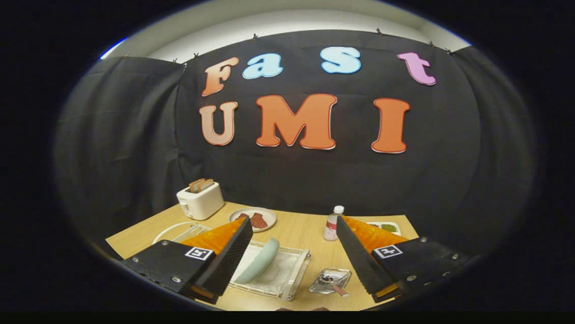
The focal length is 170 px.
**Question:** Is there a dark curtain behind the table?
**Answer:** Yes, a black one.

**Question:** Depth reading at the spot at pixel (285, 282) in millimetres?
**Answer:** 339 millimetres

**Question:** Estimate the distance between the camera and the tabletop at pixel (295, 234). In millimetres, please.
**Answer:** 594 millimetres

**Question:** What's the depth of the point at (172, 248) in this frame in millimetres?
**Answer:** 66 millimetres

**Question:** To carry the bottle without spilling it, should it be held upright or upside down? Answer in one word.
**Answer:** Upright

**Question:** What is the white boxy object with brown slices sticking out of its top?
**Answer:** It is a toaster with bread in it.

